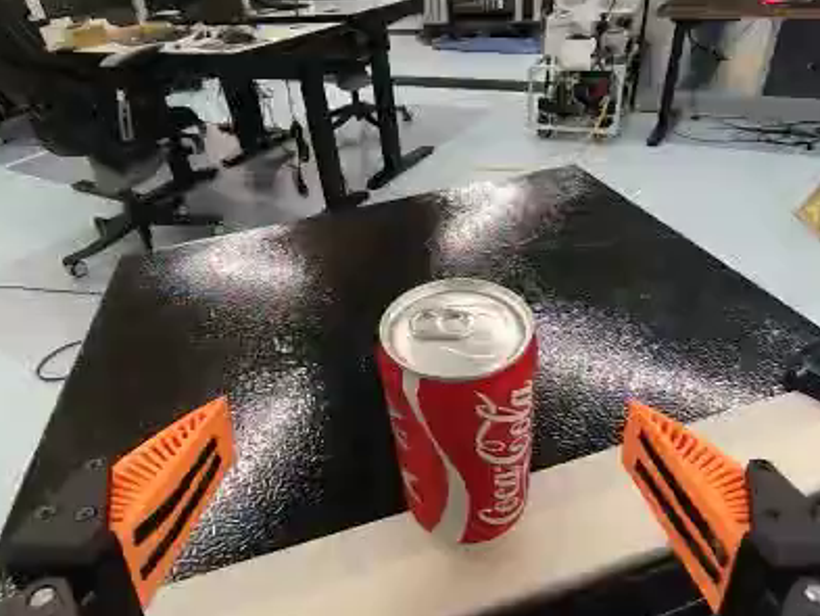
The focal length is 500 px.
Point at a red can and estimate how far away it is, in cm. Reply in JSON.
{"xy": [455, 351], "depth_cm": 16.8}
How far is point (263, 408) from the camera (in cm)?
30.4
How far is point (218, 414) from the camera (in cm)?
17.0
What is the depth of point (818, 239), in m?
1.84
